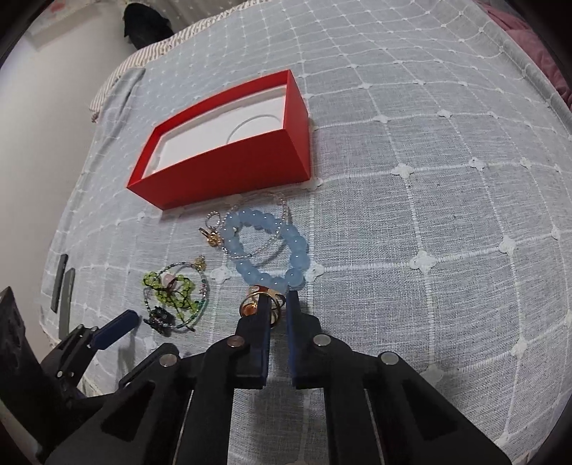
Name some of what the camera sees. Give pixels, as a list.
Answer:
- blue bead bracelet (266, 250)
- gold ring (250, 310)

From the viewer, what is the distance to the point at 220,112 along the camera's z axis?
19.4 centimetres

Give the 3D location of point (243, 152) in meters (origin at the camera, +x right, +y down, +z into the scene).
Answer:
(-0.025, -0.061, 0.143)

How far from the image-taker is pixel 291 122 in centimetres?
13.6

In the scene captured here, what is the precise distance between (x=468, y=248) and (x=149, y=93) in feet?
3.24

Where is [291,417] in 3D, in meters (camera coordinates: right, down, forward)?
(0.007, 0.106, 0.101)

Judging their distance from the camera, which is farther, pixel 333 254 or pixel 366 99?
pixel 366 99

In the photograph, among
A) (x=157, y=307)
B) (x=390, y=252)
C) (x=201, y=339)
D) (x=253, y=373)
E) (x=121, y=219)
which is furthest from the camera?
(x=121, y=219)

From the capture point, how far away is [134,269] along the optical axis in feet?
0.69

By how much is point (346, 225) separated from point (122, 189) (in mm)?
391

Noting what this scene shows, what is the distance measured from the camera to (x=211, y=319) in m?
0.15

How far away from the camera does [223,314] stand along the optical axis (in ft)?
0.49

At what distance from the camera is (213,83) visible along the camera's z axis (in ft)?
1.20

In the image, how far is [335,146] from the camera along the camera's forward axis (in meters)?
0.17

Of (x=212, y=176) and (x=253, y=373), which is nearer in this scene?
(x=253, y=373)

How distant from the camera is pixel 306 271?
13.9 centimetres

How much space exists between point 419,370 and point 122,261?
1.036ft

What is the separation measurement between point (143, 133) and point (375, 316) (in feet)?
1.90
